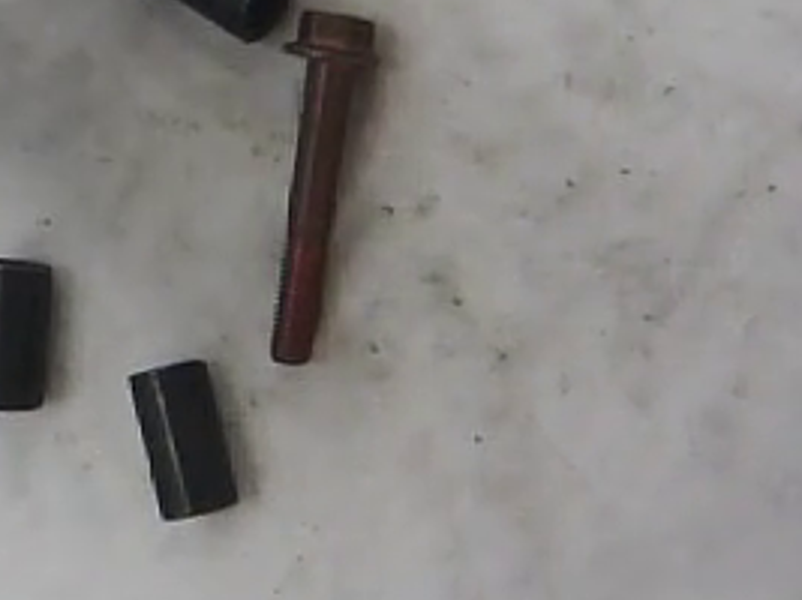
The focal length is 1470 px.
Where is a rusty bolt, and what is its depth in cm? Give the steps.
Pixel: (334, 46)
Endpoints: (320, 326), (333, 12)
Apparent size = √((333 − 320)² + (326 − 12)²) = 314 px
Real size ≈ 6.5 cm
Depth = focal length × real size / apparent size = 1470 × 6.5 / 314 = 30.4 cm
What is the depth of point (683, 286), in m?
0.289
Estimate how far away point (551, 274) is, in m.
0.298
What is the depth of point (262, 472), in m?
0.328
